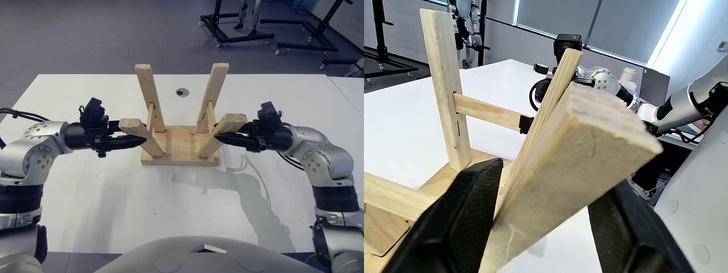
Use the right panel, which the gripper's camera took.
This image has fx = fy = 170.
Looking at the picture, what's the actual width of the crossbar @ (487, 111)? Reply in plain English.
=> The true width of the crossbar @ (487, 111) is 0.03 m.
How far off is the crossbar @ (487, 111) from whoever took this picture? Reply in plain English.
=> From where the picture was taken, the crossbar @ (487, 111) is about 0.26 m away.
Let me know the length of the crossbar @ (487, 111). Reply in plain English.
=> The longest visible dimension of the crossbar @ (487, 111) is 0.10 m.
